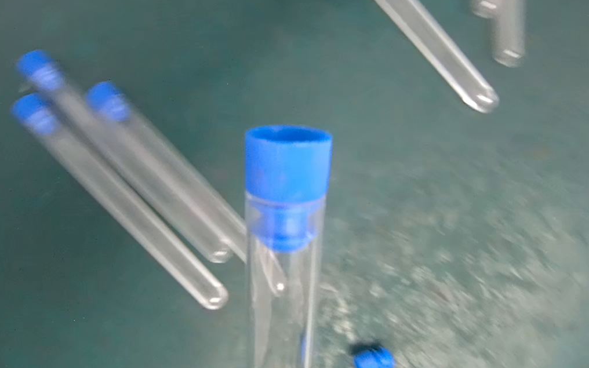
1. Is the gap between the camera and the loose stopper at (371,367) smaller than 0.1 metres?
No
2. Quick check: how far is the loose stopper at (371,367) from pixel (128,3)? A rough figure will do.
Roughly 0.25 metres in a straight line.
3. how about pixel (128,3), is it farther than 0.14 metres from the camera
Yes
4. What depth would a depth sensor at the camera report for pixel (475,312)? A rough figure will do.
Looks like 0.24 metres.
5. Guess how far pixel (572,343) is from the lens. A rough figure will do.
About 0.24 metres.
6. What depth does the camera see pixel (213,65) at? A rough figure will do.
0.23 metres, roughly.
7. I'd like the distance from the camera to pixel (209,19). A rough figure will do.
The depth is 0.23 metres.
